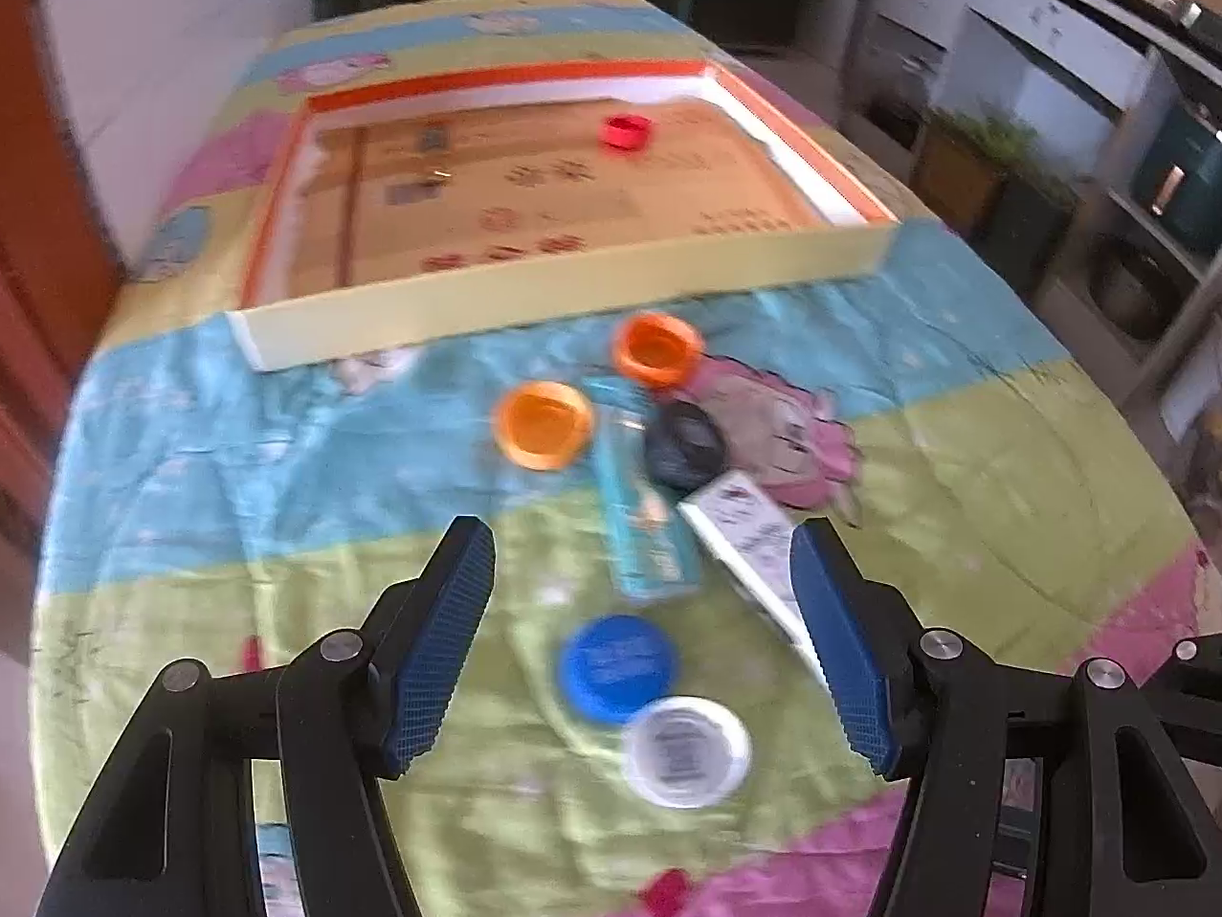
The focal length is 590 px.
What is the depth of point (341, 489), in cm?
17.5
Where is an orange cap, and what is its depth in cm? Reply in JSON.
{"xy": [543, 424], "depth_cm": 19.7}
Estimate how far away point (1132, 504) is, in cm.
20.2
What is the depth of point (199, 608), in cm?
13.7
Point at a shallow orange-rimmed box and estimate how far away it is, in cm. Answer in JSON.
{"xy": [394, 234], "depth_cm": 26.6}
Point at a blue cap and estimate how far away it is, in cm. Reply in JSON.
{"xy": [617, 661], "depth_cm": 14.1}
